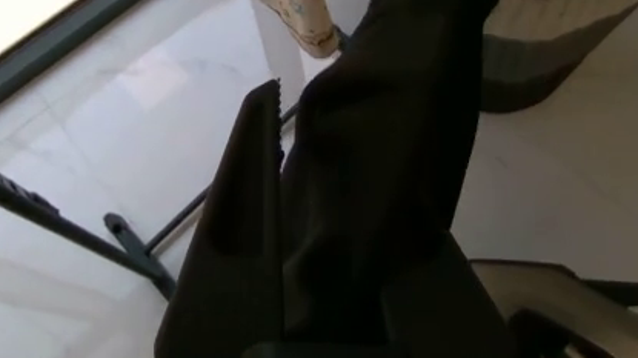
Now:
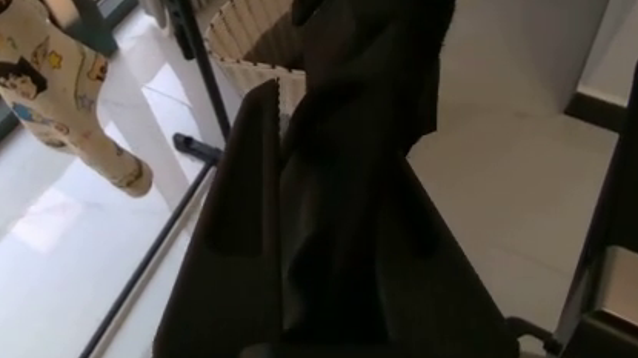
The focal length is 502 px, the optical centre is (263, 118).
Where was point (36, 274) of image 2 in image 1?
[168, 116]
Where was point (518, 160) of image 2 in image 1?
out of view
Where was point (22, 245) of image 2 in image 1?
[160, 87]
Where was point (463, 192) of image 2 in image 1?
[613, 152]
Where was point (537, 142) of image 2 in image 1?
out of view
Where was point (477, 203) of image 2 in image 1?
[625, 167]
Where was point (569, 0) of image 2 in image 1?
out of view
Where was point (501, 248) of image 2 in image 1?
out of view
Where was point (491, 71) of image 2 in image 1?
out of view
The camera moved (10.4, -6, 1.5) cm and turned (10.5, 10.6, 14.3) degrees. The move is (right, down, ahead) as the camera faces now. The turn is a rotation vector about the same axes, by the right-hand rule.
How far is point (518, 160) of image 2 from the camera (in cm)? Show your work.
In image 1: out of view, so can't triangulate
Depth ≈ 120.1 cm
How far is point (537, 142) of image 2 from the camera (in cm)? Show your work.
In image 1: out of view, so can't triangulate
Depth ≈ 122.4 cm
